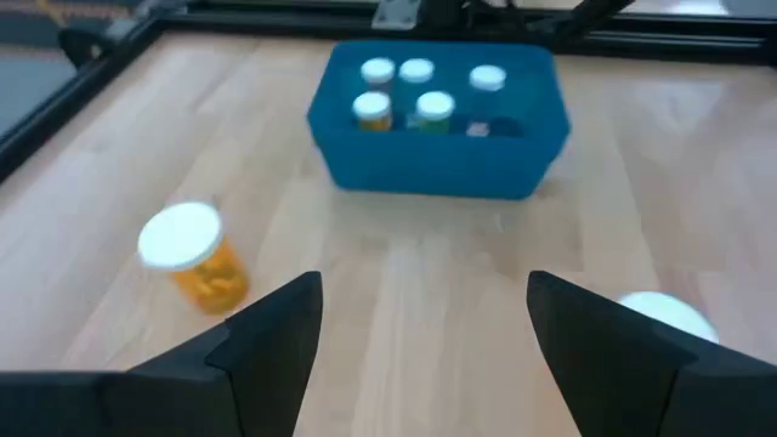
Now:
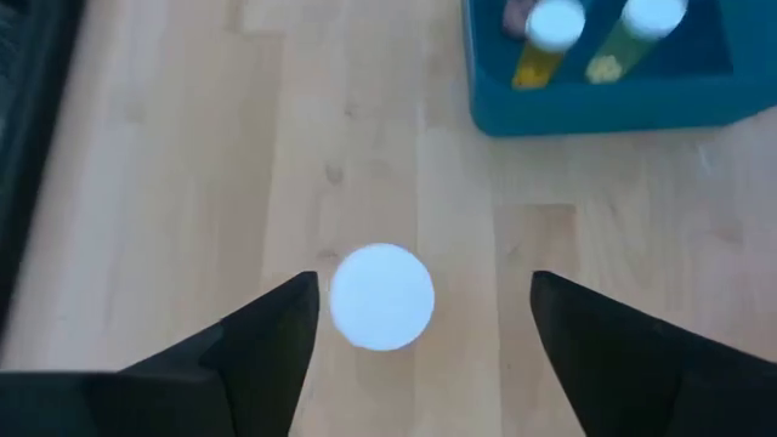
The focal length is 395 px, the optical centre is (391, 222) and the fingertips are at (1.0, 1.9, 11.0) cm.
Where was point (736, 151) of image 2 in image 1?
[524, 220]
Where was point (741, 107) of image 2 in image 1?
[529, 170]
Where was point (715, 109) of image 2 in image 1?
[510, 172]
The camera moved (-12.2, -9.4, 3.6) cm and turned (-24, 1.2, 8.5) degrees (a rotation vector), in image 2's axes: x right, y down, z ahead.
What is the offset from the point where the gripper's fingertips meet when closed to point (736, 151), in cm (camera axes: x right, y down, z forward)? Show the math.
Same point in image 1: (524, 220)
Lens distortion: small
With the camera's turn undone = (524, 220) rotated by (24, -1.2, -8.5) degrees = (513, 23)
Parallax in x = 513 - 736 = -223 px
Pixels from centre = 513 - 391 = 122 px
Depth = (focal length * move right - pixels from centre * move ahead) / parallax = (395 * (-12.2) - 122 * 3.6) / (-223) = (-4819 - 439.2) / (-223) = -5258.2 / (-223) = 23.6 cm
Right of the camera: about 20.9 cm
Down from the camera: about -4.3 cm
Offset = (right, down, depth) - fingertips = (20.9, -4.3, 23.6) - (1.0, 1.9, 11.0) = (19.9, -6.2, 12.6) cm
If I closed now, would that point be between the fingertips? no
